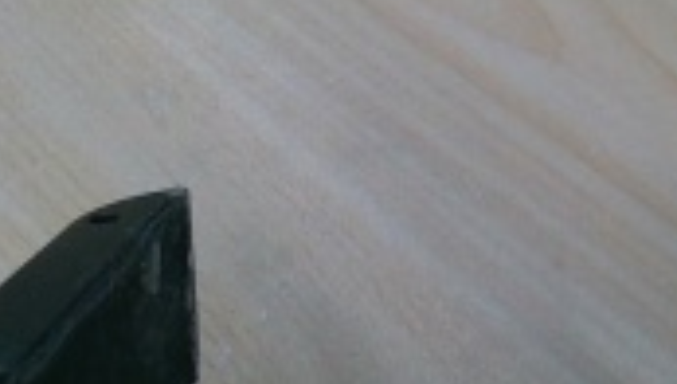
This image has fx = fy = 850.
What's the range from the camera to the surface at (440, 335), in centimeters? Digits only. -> 12.5
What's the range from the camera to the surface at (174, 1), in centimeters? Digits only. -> 14.9
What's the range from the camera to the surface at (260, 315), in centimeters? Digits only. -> 12.5
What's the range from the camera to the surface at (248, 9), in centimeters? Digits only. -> 14.9
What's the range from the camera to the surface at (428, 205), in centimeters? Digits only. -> 13.4
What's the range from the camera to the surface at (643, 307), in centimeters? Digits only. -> 12.7
